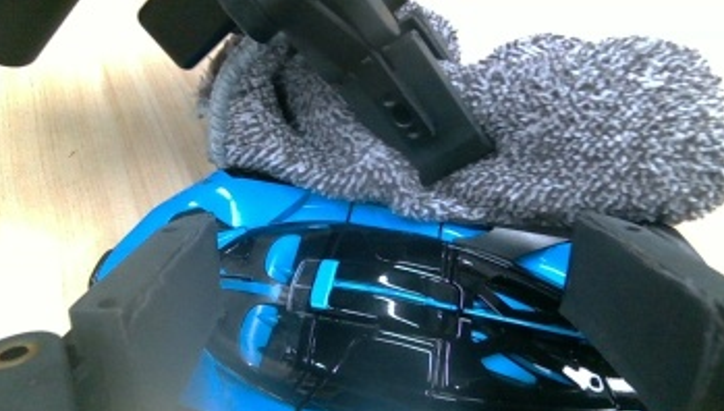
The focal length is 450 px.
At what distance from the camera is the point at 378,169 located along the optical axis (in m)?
0.119

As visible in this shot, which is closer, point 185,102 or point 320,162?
point 320,162

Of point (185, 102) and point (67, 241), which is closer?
point (67, 241)

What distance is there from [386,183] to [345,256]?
23 mm

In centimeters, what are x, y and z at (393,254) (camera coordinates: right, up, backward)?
(0.8, -1.2, -11.1)

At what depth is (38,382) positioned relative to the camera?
0.174 feet

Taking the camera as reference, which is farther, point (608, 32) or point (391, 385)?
point (608, 32)

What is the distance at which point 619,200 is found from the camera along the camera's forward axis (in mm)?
110

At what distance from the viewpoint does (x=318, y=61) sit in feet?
0.324

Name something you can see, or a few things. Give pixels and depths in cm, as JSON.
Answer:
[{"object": "blue toy car", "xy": [380, 349], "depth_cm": 9.8}]

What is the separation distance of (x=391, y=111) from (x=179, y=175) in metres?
0.085

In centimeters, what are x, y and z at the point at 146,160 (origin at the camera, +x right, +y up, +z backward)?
(-7.7, 1.6, -15.9)

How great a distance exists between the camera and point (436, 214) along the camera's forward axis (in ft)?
0.386

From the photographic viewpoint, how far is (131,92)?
0.179 m

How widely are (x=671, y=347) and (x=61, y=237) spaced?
15.8 centimetres

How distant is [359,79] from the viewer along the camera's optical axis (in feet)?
0.349

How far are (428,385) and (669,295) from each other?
1.97 inches

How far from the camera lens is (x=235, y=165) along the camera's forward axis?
12.0 centimetres
